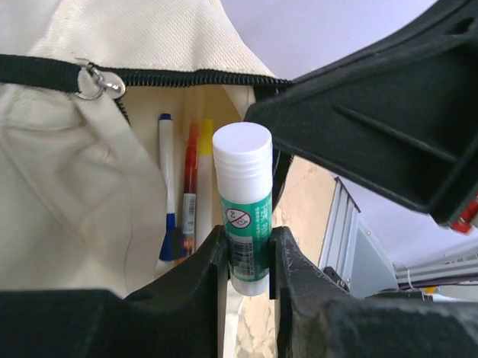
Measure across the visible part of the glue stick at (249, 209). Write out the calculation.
Physical size ≈ 1.7 cm
Endpoints: (222, 209), (271, 209)
Apparent size = 271 - 222 = 49 px
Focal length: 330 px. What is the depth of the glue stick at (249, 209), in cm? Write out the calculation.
Distance from the camera = focal length × physical size / apparent size = 330 × 1.7 / 49 = 11.4 cm
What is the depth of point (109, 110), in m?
0.122
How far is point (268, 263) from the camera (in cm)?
9.8
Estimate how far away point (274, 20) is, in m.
0.510
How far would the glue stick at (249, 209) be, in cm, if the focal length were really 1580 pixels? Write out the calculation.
Distance from the camera = focal length × physical size / apparent size = 1580 × 1.7 / 49 = 54.8 cm
